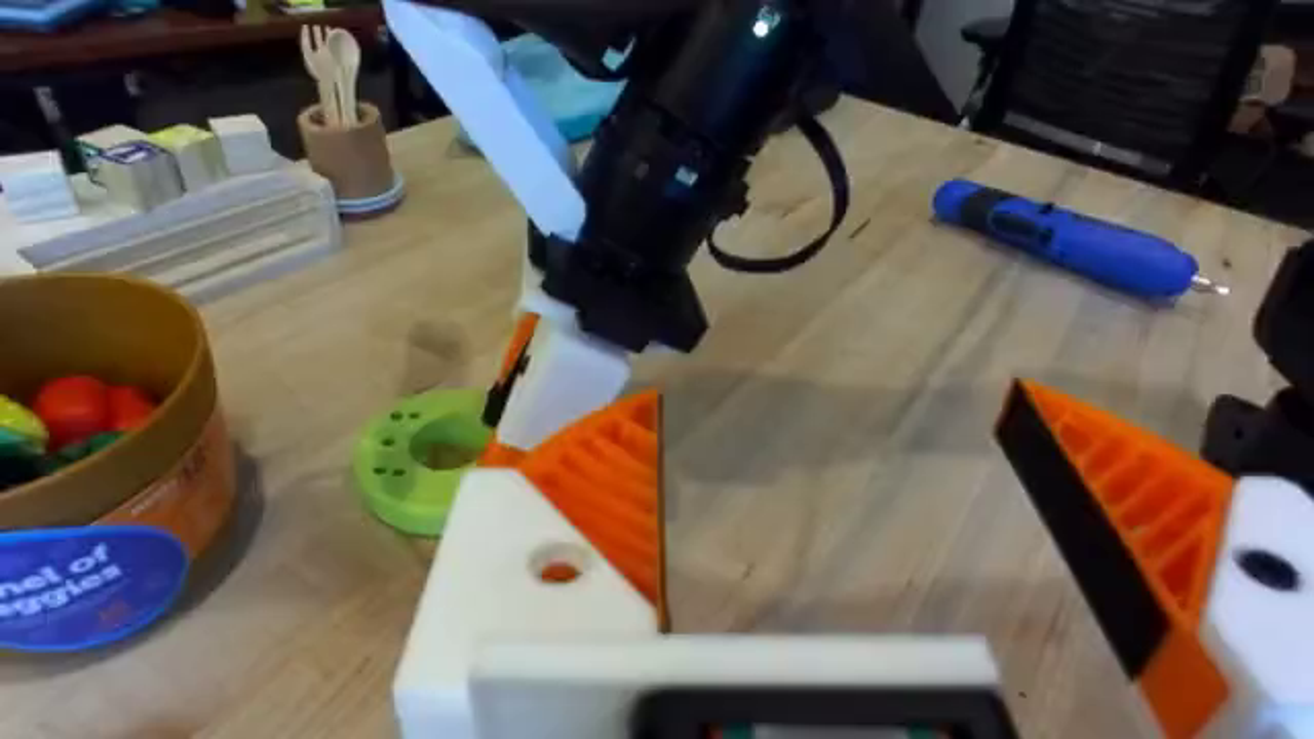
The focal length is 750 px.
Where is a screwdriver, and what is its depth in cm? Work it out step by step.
Position in the image: (1111, 253)
Endpoints: (1073, 270), (1090, 217)
Span in the image = √((1090 − 1073)² + (270 − 217)²) = 56 px
Physical span ≈ 4.3 cm
Depth = focal length × physical span ÷ span in the image = 750 × 4.3 ÷ 56 = 57.6 cm
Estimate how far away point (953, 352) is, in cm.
50.9
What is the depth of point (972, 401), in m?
0.467
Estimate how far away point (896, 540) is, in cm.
37.3
